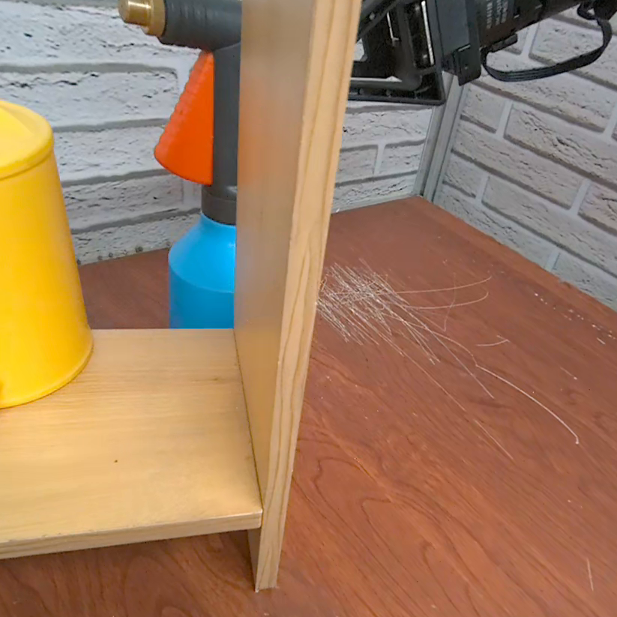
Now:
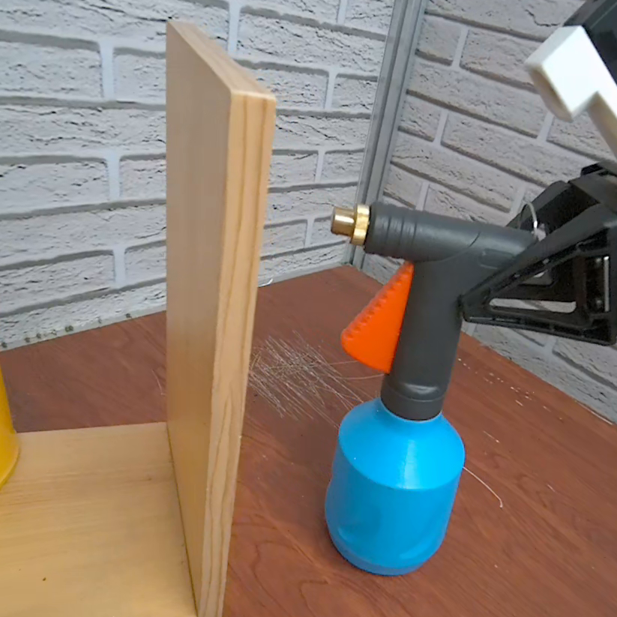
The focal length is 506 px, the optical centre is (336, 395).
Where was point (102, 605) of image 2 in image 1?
[170, 488]
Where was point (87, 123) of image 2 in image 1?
hidden
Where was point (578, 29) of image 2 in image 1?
moved
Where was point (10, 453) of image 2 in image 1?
[84, 344]
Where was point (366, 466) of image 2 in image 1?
moved
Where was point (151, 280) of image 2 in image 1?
hidden
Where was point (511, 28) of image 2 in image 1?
out of view
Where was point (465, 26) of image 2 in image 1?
out of view
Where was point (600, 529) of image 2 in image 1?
out of view
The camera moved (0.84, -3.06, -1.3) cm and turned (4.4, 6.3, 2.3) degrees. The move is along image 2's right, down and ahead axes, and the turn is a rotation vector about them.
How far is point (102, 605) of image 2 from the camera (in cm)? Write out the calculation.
Same point in image 1: (170, 488)
Lens distortion: small, but non-square pixels can throw off triangulation
Depth ≈ 24.9 cm
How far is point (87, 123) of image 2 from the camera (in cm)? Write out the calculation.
Same point in image 1: hidden, so can't triangulate
Depth ≈ 48.5 cm
